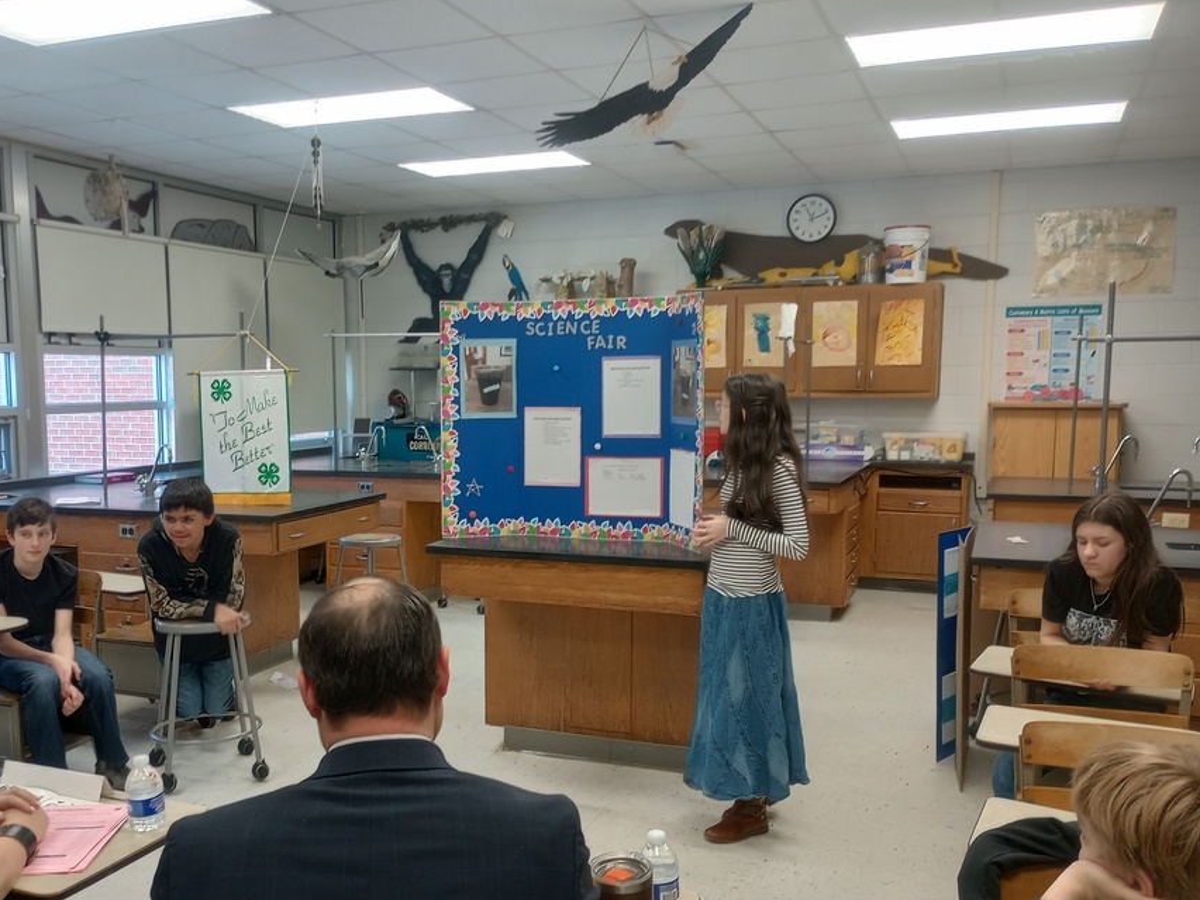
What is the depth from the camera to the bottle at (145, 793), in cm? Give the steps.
Opposite edges: (139, 755), (147, 832)
Real span across the line of sight ≈ 13.5 cm
Apparent span = √((147 - 139)² + (832 - 755)²) = 77 px
Focal length ≈ 1170 px
Distance = focal length × real span / apparent span = 1170 × 13.5 / 77 = 205.1 cm
